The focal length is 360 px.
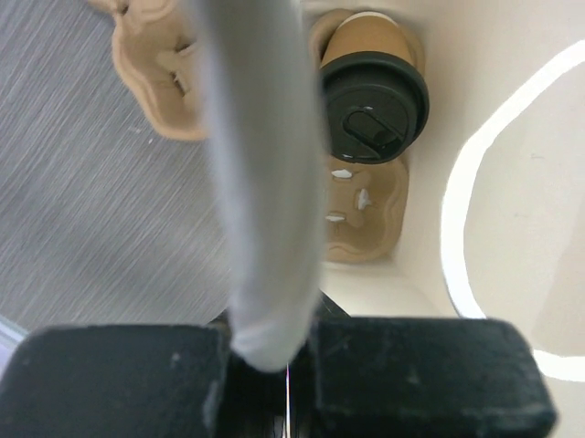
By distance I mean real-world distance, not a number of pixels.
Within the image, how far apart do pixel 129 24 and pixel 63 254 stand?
9.11 inches

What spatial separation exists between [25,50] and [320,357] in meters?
0.407

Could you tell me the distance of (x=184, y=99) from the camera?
0.312m

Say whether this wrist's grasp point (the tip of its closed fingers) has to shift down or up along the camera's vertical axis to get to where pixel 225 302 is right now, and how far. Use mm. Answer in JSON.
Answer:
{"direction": "down", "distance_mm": 69}

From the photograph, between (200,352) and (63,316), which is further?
(63,316)

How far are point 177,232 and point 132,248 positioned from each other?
0.161 ft

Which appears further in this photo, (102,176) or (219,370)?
(102,176)

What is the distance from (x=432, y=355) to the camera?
33 mm

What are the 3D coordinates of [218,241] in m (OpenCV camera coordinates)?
(-0.077, 0.021, 0.366)

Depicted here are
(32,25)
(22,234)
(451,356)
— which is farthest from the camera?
(22,234)

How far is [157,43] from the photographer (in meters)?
0.290

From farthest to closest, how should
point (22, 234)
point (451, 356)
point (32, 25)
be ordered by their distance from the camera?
point (22, 234)
point (32, 25)
point (451, 356)

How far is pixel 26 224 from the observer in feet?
1.149

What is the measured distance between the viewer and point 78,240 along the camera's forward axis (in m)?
0.357

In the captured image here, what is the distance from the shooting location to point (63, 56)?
0.320m

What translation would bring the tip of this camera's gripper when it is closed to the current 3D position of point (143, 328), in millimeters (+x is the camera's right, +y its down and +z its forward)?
(-11, -8, -114)

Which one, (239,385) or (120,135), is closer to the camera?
(239,385)

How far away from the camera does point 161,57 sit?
0.303 meters

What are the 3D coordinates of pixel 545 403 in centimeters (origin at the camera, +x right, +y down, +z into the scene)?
(2.2, 1.6, 3.1)

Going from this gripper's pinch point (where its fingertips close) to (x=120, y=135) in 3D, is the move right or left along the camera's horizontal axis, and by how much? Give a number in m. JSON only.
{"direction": "left", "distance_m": 0.161}

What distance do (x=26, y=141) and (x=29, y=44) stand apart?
8.7cm

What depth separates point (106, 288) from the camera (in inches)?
14.57

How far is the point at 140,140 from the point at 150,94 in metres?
0.078

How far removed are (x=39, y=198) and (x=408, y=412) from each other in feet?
1.341

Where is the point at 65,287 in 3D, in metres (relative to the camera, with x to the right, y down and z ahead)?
(-0.235, 0.069, 0.367)

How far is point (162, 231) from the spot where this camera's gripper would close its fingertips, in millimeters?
247

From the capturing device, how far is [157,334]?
0.034m
